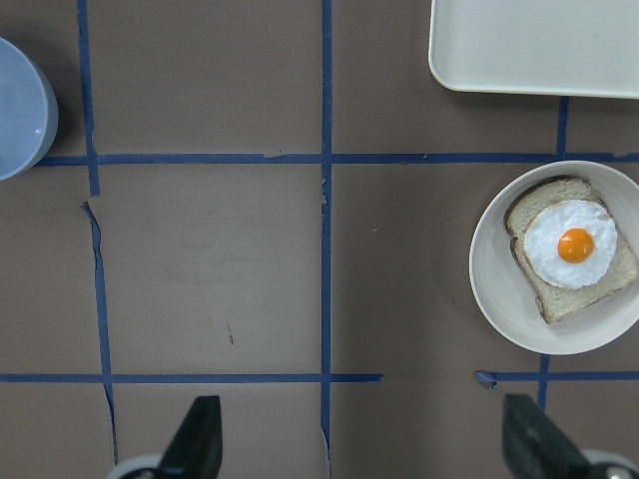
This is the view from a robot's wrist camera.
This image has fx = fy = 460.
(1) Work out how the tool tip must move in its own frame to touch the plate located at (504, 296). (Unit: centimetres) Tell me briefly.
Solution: You'd move 18.2cm to the right, 3.7cm down and 33.0cm forward.
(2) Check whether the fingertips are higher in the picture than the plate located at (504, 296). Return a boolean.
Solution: False.
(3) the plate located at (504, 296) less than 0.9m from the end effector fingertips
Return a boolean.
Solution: true
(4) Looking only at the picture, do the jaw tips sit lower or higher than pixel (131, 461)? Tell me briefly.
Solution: The jaw tips are higher in the picture.
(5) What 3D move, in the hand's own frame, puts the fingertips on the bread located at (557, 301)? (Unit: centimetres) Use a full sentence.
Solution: The gripper should go 23.3cm to the right, 4.0cm down and 31.8cm forward.
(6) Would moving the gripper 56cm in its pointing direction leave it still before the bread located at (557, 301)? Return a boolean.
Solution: false
